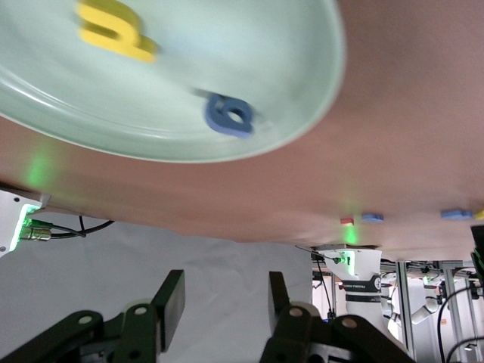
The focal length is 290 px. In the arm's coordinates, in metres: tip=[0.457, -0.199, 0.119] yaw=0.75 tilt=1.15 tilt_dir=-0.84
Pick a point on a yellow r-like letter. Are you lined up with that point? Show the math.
Yellow r-like letter: at (111, 26)
Going straight down, the gripper lands at: (235, 121)
Gap right in the image ≈ -0.052 m
Gap up in the image ≈ 0.077 m
Image right, in the arm's axes = (cos(yaw), sin(yaw)) = (cos(0.75), sin(0.75)) = (0.732, 0.682)
Image up, in the arm's axes = (-sin(yaw), cos(yaw)) = (-0.682, 0.732)
Move = gap right · image right + gap up · image up = -0.052 · (0.732, 0.682) + 0.077 · (-0.682, 0.732) = (-0.091, 0.021) m
New position = tip + move = (0.457, -0.199) + (-0.091, 0.021) = (0.366, -0.178) m
Distance to move = √((-0.091)² + 0.021²) = 0.093 m
Lined up (within 0.02 m)? 0.093 ≥ 0.02, so no
